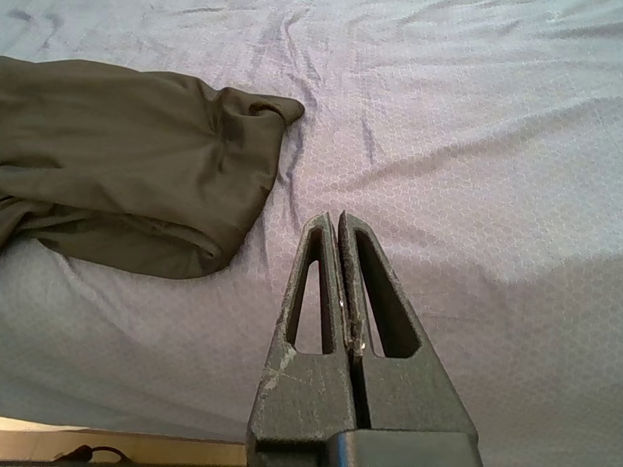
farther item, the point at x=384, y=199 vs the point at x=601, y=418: the point at x=384, y=199
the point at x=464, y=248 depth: 30.9cm
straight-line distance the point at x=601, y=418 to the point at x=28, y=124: 49.3cm
